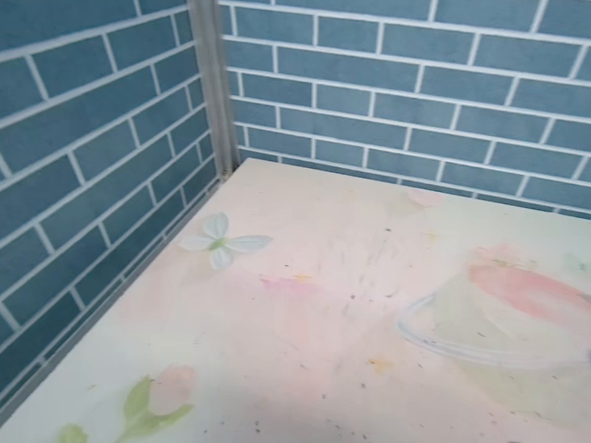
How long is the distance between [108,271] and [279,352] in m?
0.257

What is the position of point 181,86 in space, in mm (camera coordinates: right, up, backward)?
(-160, 176, -542)

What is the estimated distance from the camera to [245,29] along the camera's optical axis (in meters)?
0.557

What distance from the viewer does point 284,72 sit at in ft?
1.864

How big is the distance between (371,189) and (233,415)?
0.387 meters

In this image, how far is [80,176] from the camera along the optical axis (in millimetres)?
407

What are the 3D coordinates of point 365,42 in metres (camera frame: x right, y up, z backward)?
(0.100, 0.228, -0.502)

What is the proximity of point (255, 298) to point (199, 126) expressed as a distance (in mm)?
316

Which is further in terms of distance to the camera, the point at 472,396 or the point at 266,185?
the point at 266,185

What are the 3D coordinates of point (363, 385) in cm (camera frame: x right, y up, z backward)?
(6.4, -14.3, -30.4)

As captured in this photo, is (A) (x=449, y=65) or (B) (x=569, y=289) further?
(A) (x=449, y=65)

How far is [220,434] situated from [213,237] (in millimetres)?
252

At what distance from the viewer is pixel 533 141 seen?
1.585 ft

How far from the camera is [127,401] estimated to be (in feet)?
1.004

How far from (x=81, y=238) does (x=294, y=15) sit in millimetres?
387

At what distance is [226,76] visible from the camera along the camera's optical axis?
1.977ft

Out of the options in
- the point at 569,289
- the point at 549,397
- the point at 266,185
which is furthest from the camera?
the point at 266,185

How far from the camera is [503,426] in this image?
0.881 ft

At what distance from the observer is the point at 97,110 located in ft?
1.377

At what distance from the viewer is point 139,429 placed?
28.7cm

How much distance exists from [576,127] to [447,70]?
7.54 inches

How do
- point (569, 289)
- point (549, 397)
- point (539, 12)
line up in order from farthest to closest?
point (539, 12) > point (569, 289) > point (549, 397)

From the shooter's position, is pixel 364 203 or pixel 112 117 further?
pixel 364 203
